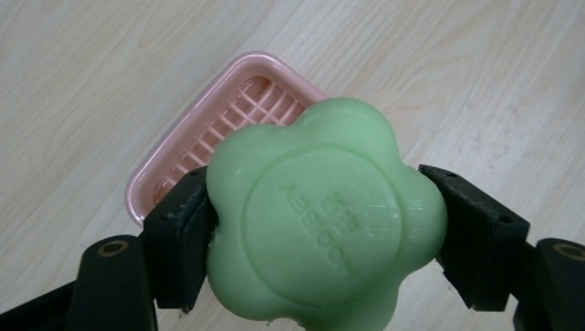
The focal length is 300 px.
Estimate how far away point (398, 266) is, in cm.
7.4
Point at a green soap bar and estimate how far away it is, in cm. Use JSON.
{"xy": [331, 213], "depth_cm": 7.0}
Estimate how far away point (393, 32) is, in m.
0.21
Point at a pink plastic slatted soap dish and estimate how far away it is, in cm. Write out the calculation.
Pixel: (258, 93)
Endpoints: (128, 183), (292, 70)
Size in pixels = sqrt((292 - 128)**2 + (183 - 70)**2) = 199 px
True size ~ 11.3 cm
Distance = focal length * true size / size in pixels = 300 * 11.3 / 199 = 17.0 cm
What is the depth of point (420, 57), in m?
0.21
